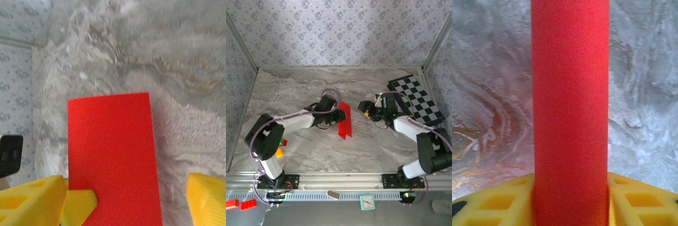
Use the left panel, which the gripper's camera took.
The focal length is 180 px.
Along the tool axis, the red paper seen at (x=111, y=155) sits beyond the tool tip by 7.8 cm.
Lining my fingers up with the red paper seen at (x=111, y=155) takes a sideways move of 1.3 cm to the left.
